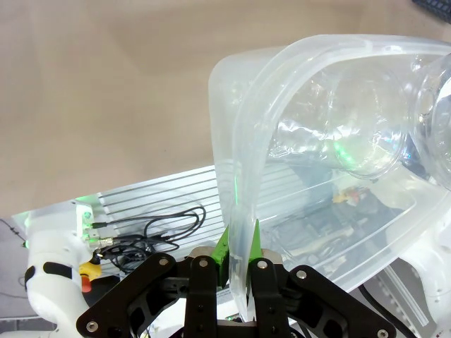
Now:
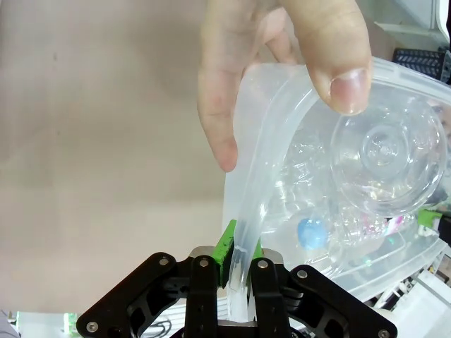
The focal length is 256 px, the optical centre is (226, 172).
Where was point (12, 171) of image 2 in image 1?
out of view
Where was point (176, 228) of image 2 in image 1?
[188, 40]
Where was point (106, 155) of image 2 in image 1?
out of view
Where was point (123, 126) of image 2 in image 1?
out of view
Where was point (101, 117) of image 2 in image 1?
out of view
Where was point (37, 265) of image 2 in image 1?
[19, 134]
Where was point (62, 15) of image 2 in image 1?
out of view
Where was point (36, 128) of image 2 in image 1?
out of view
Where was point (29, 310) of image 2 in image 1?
[24, 208]
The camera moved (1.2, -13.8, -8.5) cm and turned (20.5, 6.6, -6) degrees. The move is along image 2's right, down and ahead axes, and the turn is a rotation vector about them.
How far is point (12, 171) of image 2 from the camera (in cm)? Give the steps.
Same point in image 1: out of view, so can't triangulate
Depth by eye ~ 24.4 cm
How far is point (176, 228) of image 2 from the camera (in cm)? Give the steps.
Same point in image 1: (188, 40)
Lens distortion: too large to triangulate
Depth by eye ~ 37.7 cm
